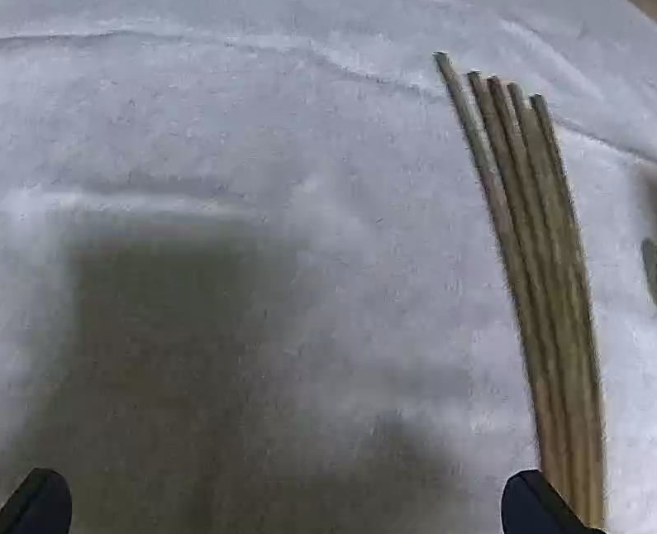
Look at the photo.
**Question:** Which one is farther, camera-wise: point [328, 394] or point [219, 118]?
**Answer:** point [219, 118]

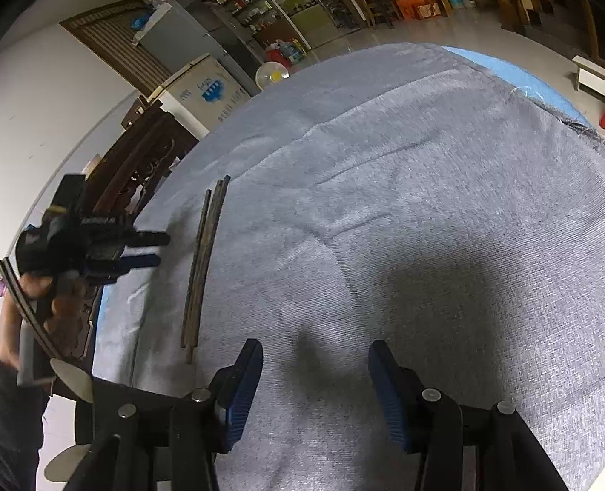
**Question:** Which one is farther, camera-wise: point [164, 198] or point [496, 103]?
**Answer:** point [164, 198]

